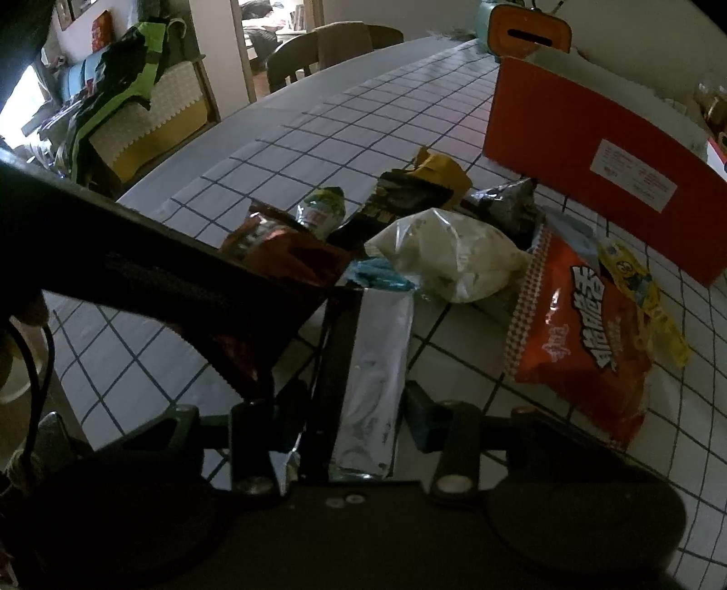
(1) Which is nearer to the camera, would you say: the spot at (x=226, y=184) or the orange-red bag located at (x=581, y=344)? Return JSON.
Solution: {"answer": "orange-red bag located at (x=581, y=344)"}
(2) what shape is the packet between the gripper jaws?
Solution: It's a long, narrow rectangle.
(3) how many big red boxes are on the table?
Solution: Just one
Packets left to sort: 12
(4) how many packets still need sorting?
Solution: 12 packets
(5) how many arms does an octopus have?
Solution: Eight
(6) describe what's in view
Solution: A black gripper is over a packet on a table with a white grid-patterned cover, with assorted snack packets and a red box around it.
